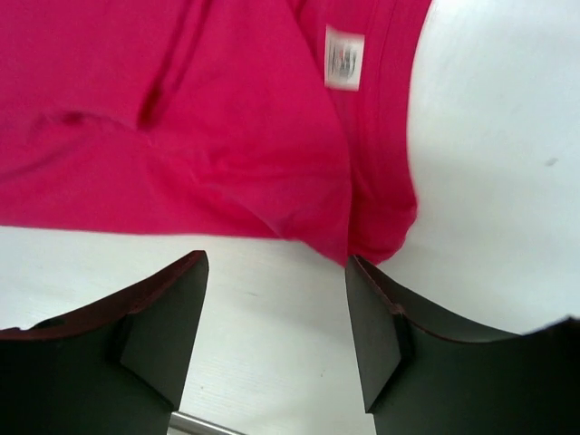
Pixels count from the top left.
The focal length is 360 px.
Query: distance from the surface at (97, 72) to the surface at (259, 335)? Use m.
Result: 0.223 metres.
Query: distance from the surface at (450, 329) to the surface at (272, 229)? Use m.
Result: 0.177 metres.
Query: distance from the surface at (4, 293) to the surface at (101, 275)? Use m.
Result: 0.119 metres.
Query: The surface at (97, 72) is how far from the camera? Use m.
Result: 0.234 metres.
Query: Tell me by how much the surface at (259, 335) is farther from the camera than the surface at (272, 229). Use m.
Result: 0.043 metres.
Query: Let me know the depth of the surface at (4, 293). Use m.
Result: 0.332 metres.
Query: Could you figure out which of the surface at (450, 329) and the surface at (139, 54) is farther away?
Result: The surface at (139, 54).
